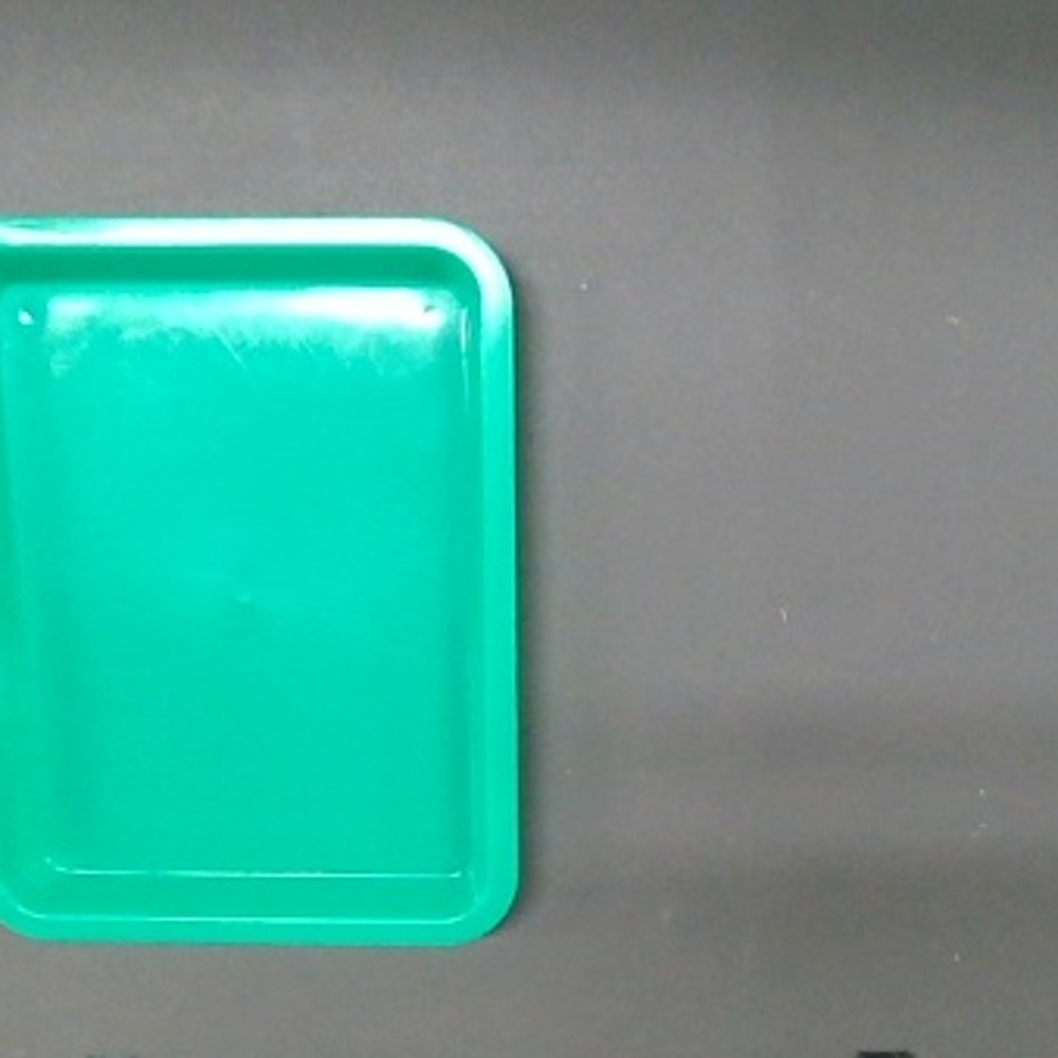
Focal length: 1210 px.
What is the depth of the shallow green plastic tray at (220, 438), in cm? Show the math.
Real span ≈ 33.1 cm
Edge pixels: (213, 220), (213, 940)
Apparent span = 940 - 220 = 720 px
Depth = focal length · real span / apparent span = 1210 · 33.1 / 720 = 55.6 cm
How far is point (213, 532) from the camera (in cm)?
56.9
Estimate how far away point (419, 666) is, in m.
0.580
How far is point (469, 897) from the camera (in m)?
0.581
